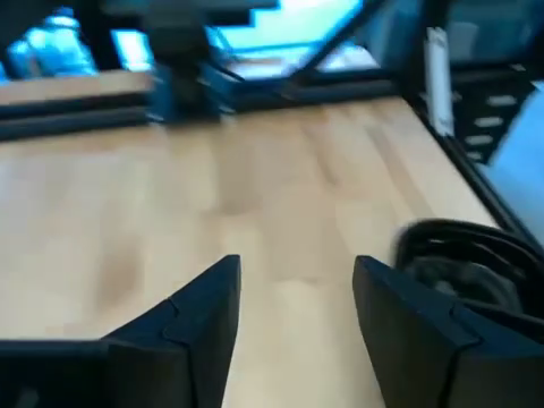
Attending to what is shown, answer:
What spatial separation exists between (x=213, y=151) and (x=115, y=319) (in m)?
0.257

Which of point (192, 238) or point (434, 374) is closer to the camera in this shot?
point (434, 374)

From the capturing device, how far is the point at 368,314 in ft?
0.302

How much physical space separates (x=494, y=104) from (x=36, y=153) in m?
0.730

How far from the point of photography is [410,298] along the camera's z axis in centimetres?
7.5

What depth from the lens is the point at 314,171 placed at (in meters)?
0.488

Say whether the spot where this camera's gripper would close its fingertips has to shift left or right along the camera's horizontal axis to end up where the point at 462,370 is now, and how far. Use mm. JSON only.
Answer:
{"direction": "right", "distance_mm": 21}

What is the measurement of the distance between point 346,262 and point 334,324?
7.2 cm

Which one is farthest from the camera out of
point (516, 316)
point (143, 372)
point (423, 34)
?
point (423, 34)

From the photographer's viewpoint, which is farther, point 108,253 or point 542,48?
point 542,48

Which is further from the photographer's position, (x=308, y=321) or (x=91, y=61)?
(x=91, y=61)

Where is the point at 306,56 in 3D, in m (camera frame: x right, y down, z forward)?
(0.051, -0.218, 0.543)

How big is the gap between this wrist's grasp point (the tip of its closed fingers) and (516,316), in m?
0.302

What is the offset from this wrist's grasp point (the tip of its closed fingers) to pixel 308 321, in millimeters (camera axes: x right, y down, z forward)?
(27, 94, 245)

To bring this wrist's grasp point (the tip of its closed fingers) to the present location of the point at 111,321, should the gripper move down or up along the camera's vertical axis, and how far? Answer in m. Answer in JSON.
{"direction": "down", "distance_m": 0.095}

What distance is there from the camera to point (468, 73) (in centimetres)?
59.4

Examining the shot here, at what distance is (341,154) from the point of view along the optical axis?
0.509m

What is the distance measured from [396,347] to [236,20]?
0.736m

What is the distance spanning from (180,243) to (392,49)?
467mm

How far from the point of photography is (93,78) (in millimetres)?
620

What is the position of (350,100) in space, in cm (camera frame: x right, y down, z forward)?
(12.6, -16.7, 59.2)

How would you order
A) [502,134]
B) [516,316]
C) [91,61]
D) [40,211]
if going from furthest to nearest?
1. [91,61]
2. [502,134]
3. [40,211]
4. [516,316]

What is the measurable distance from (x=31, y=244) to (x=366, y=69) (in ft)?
1.784

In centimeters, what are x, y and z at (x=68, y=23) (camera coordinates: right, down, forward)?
(-42.0, -37.3, 74.5)

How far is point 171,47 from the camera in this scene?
1.578ft

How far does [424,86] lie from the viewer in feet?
1.898

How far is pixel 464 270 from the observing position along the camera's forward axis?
1.218 feet
